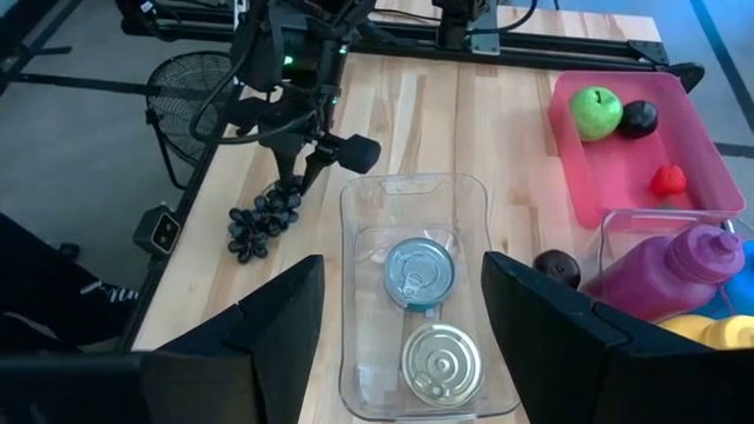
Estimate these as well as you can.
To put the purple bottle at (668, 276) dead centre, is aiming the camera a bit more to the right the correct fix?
Yes.
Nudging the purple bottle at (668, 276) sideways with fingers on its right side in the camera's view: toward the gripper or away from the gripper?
Toward the gripper.
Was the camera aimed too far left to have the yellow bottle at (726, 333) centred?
Yes.
